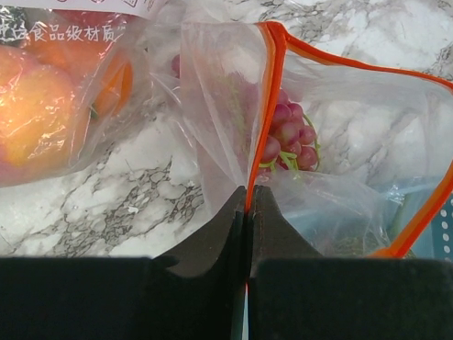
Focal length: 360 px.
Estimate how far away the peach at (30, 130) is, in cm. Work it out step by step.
Actual size ≈ 7.1 cm
Edges: (30, 54), (30, 180)
Apparent size = 180 - 54 = 126 px
Distance from the camera = focal length × actual size / apparent size = 360 × 7.1 / 126 = 20.3 cm
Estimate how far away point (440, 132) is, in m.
0.45
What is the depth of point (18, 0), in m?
0.18
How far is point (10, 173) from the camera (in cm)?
19.6
